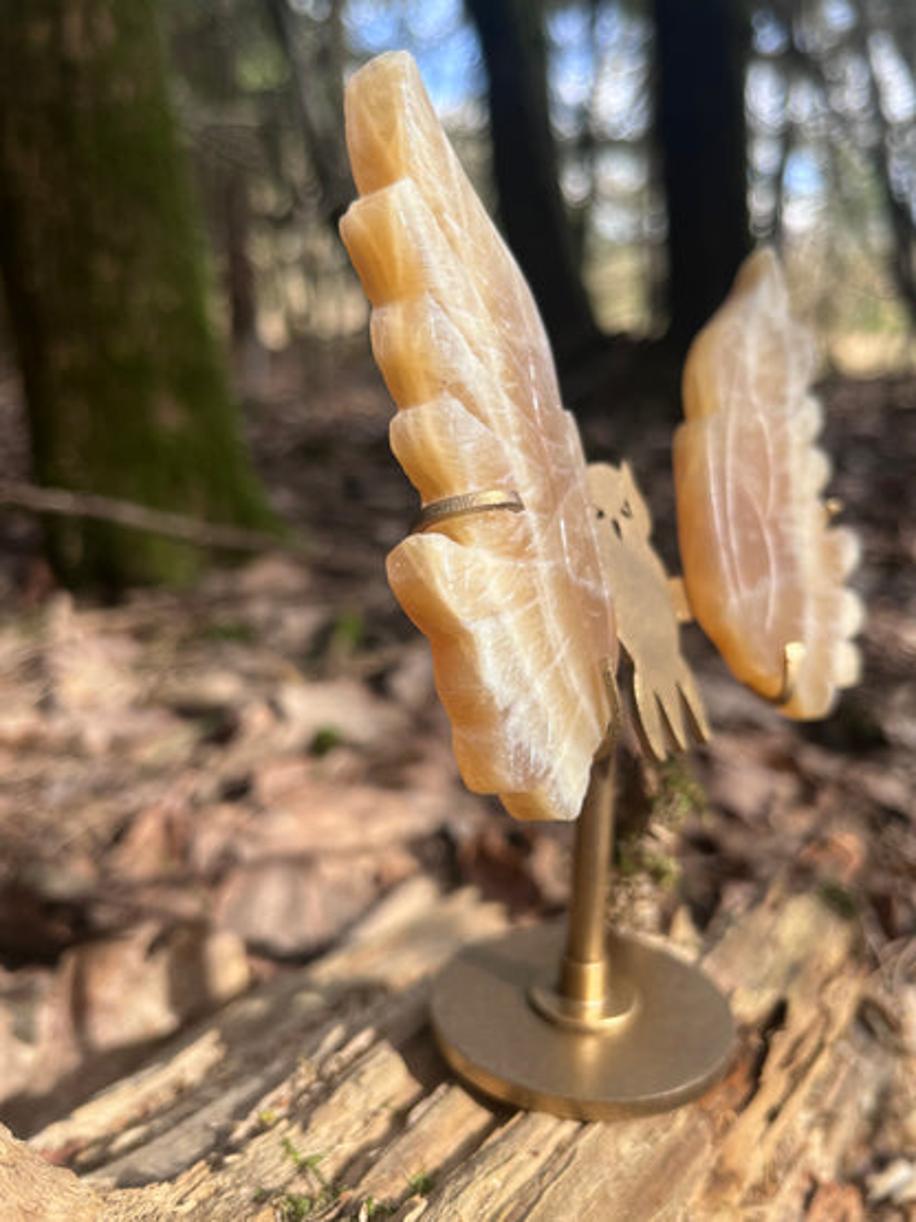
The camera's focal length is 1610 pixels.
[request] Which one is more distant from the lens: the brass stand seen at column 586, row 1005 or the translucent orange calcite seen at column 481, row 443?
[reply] The brass stand.
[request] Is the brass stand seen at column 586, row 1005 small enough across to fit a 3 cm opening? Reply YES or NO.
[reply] NO.
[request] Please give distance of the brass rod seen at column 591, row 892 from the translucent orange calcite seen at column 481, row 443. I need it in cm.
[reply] 9.0 cm.
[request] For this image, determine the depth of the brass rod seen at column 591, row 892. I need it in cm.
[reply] 27.5 cm.
